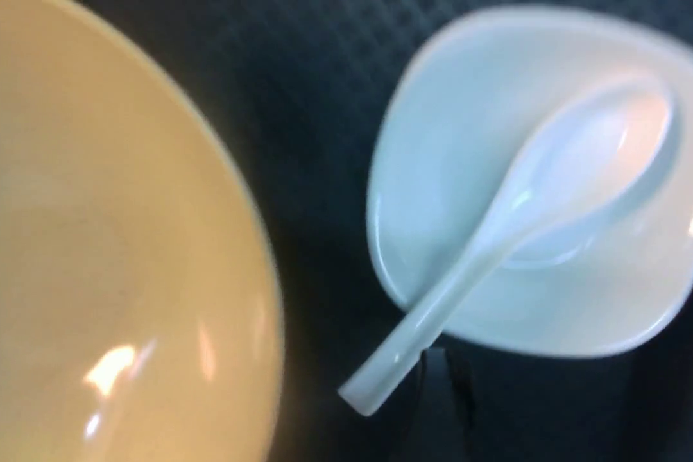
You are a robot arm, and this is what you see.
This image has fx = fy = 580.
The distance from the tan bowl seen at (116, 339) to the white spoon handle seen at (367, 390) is 0.11 m.
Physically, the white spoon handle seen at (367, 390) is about 0.08 m in length.
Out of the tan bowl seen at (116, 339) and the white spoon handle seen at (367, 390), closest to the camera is the white spoon handle.
